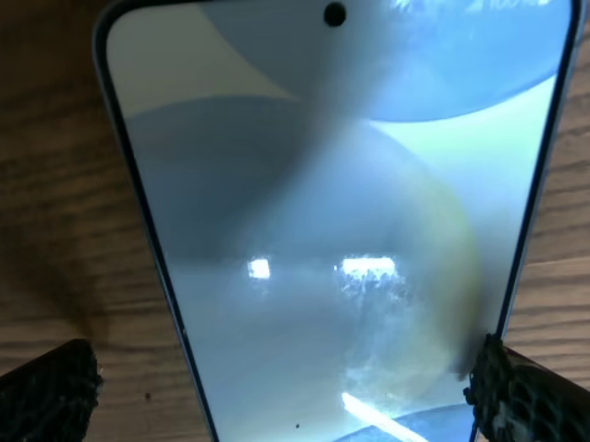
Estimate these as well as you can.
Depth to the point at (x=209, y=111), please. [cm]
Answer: about 6.6 cm
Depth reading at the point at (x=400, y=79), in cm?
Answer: about 6.3 cm
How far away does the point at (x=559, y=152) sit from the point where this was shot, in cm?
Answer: about 8.1 cm
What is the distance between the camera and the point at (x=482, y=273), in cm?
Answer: about 8.4 cm
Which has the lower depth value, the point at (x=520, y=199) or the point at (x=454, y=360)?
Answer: the point at (x=520, y=199)
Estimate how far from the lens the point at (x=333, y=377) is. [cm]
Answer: about 9.9 cm
